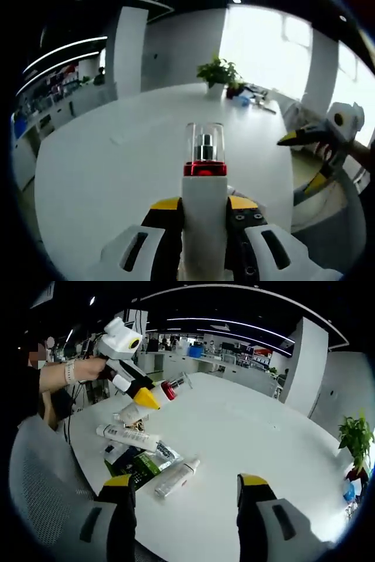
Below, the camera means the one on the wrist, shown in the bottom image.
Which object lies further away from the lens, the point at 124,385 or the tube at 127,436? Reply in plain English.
Out of the point at 124,385 and the tube at 127,436, the one further from the camera is the tube at 127,436.
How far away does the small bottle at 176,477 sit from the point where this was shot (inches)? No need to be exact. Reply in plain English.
The range from the camera to the small bottle at 176,477 is 8in.
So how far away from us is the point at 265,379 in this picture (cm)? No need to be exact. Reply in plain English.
From where the picture was taken, the point at 265,379 is about 104cm away.
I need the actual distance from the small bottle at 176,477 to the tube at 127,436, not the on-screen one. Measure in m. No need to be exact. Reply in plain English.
The estimated distance from the tube at 127,436 to the small bottle at 176,477 is 0.16m.
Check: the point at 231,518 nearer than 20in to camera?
Yes.
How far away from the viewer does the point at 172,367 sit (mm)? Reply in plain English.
The point at 172,367 lies at roughly 2835mm from the camera.
